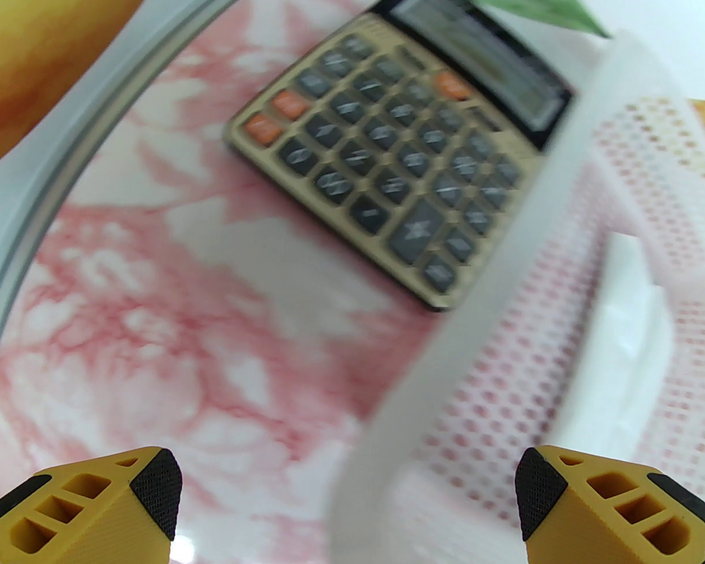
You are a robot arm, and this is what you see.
What's the distance from my viewpoint to point (68,71)? Give it in metres. Answer: ~0.168 m.
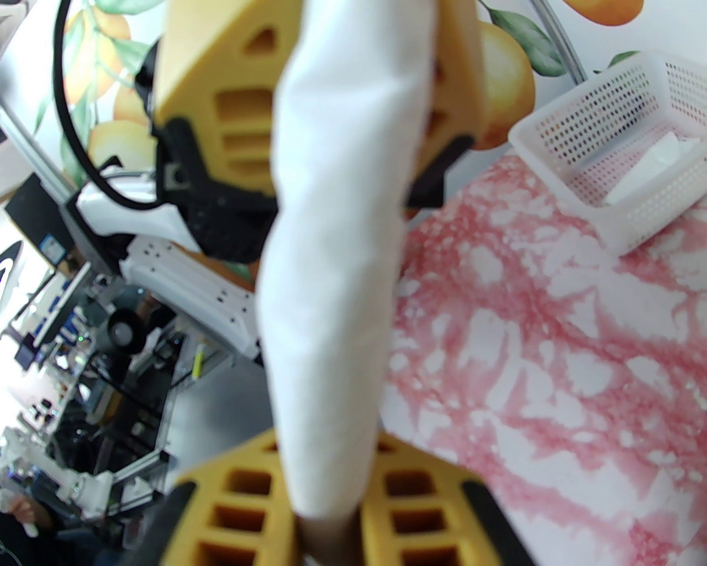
What's the distance from my viewpoint to point (133,299)? Give it in metres. Answer: ~0.903 m.
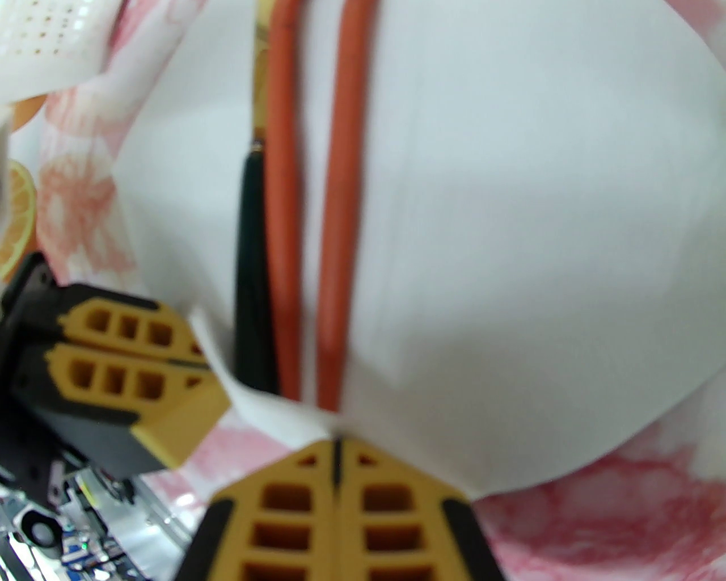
What's the distance from my viewpoint to point (429,419)? Give it in metres. Answer: ~0.087 m.
